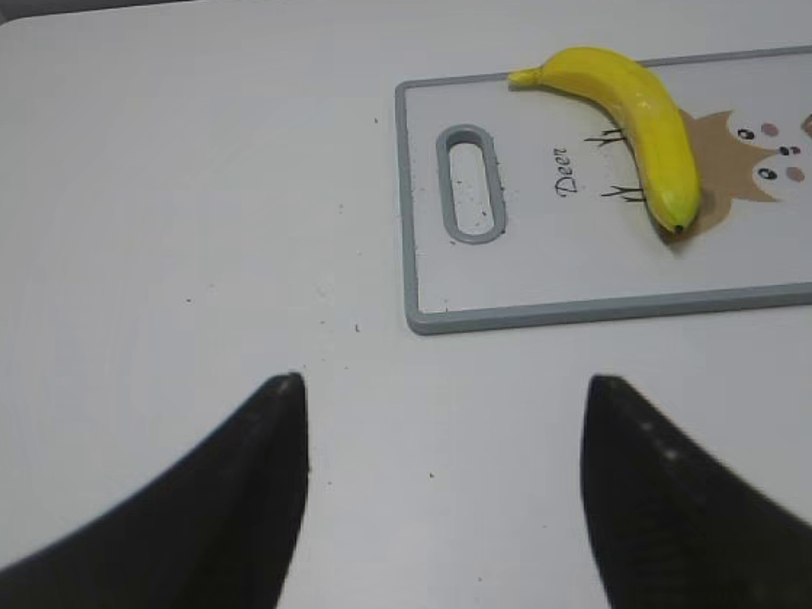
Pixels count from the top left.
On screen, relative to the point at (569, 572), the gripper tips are higher.
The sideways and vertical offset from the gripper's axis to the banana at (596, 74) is 110 millimetres right and 5 millimetres up.
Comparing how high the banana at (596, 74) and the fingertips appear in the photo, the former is higher.
